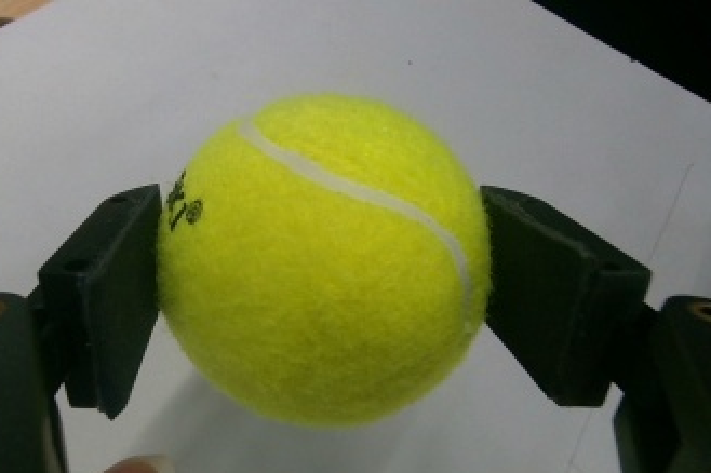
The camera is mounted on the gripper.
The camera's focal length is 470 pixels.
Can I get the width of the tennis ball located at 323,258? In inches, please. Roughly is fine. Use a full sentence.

To grasp the tennis ball located at 323,258, the gripper must open about 3 in.

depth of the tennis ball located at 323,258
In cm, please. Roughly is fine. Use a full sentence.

The distance between the lens and the tennis ball located at 323,258 is 8 cm.

